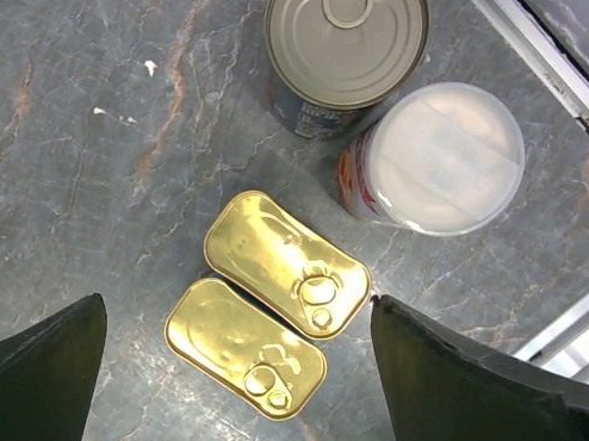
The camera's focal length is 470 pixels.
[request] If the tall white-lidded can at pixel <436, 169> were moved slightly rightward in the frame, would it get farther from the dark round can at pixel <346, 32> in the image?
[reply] yes
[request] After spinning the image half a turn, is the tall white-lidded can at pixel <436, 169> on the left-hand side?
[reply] yes
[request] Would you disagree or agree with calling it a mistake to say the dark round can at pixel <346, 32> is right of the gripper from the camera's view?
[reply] disagree
